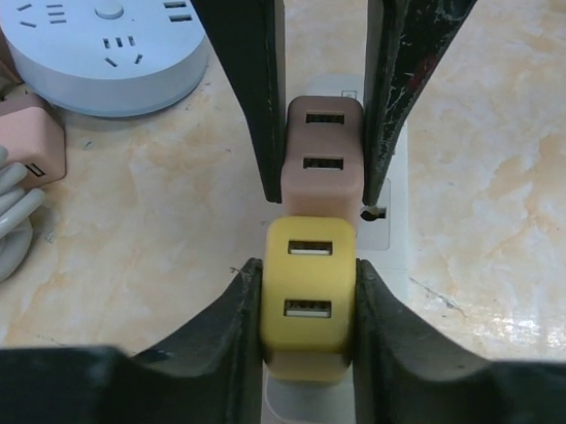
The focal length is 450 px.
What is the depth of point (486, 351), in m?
0.178
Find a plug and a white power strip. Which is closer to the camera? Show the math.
Plug: pixel (322, 173), depth: about 13.3 cm
White power strip: pixel (312, 407), depth: about 16.4 cm
Compare the depths: 13.3 < 16.4
Closer: plug
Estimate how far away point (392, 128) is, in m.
0.125
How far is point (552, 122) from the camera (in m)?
0.229
